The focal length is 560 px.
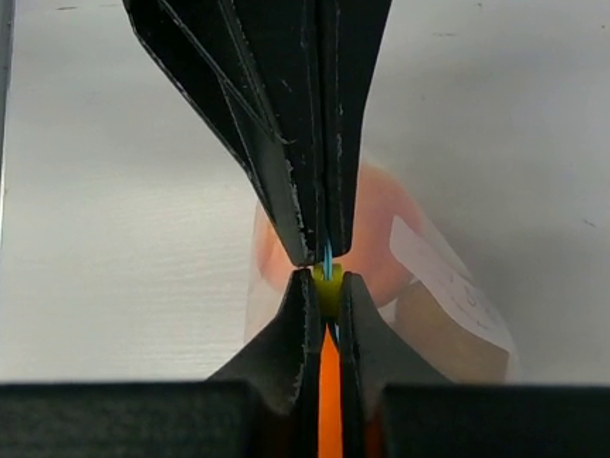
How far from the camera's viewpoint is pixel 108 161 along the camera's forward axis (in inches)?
15.35

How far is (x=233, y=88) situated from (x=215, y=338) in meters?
0.260

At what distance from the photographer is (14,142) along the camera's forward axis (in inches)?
15.95

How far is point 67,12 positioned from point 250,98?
36.0cm

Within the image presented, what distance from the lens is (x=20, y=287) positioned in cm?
38.8

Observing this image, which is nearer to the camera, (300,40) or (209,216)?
(300,40)

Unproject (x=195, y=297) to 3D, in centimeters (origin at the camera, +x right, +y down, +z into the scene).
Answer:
(-7.1, 4.4, 36.6)

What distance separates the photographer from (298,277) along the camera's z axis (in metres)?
0.136

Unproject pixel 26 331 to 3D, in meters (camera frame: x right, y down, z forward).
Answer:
(-0.187, 0.069, 0.383)

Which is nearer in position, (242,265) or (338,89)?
(338,89)

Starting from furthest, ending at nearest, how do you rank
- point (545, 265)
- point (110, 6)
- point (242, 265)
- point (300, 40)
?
point (110, 6) → point (242, 265) → point (545, 265) → point (300, 40)

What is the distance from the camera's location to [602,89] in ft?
1.113

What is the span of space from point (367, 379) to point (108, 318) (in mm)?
330

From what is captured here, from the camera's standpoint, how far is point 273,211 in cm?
14.1

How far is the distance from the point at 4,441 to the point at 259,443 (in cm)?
1.7

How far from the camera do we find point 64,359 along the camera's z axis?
375mm

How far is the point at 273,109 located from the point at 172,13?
3.5 centimetres

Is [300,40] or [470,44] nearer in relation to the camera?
[300,40]

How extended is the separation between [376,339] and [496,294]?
26.1 centimetres

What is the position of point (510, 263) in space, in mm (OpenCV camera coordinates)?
(127, 21, 335)

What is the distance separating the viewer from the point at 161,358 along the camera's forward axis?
36.4cm

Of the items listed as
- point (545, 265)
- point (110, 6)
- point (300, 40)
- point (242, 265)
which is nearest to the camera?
point (300, 40)

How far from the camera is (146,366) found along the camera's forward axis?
0.365 m
